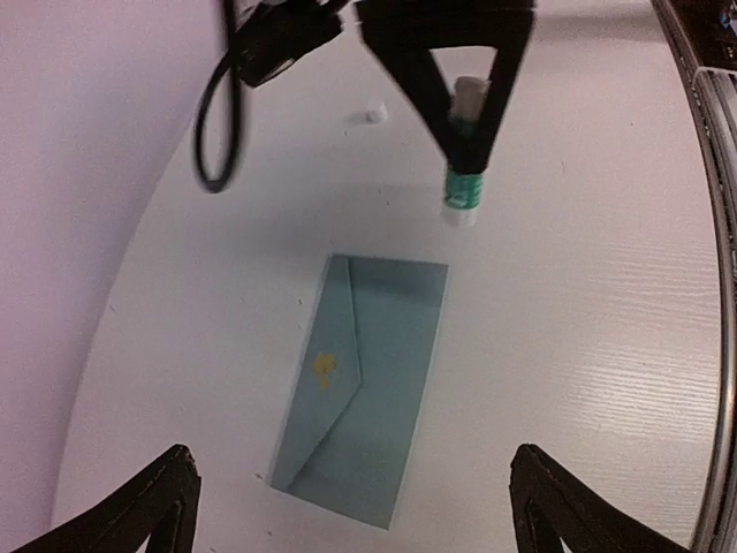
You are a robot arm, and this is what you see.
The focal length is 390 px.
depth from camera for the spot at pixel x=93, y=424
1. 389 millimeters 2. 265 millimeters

1

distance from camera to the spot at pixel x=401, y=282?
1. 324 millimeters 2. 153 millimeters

1

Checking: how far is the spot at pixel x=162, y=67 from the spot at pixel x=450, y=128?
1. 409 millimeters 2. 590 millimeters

2

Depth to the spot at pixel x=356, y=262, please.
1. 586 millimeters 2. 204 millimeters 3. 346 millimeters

3

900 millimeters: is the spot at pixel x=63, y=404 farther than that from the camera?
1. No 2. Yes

1

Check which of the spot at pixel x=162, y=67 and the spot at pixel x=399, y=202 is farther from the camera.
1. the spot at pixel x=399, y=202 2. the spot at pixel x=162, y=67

2

